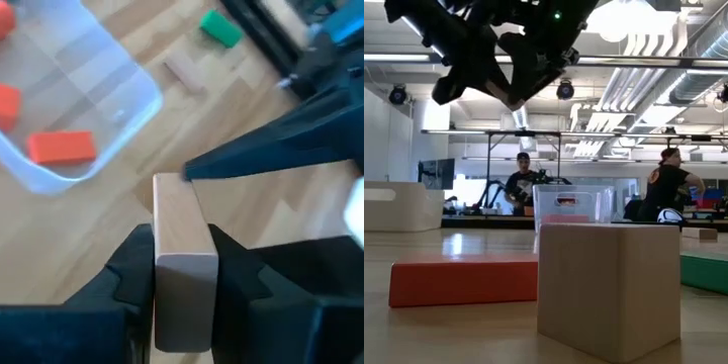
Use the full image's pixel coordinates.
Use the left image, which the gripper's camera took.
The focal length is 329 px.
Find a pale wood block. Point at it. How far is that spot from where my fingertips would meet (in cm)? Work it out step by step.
Where the fingertips would meet: pixel (177, 242), depth ≈ 11.0 cm
Pale wood block: pixel (182, 264), depth ≈ 7.7 cm
Ahead = object depth - fingertip depth = 7.7 - 11.0 = -3.3 cm
Right of the fingertips ≈ -0.2 cm
Down from the fingertips ≈ -0.1 cm
Total distance = √(ahead² + right² + down²) = √((-3.3)² + (-0.2)² + (-0.1)²) = 3.3 cm
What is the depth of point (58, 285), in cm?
29.4
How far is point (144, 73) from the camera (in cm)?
40.8
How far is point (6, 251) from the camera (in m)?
0.282
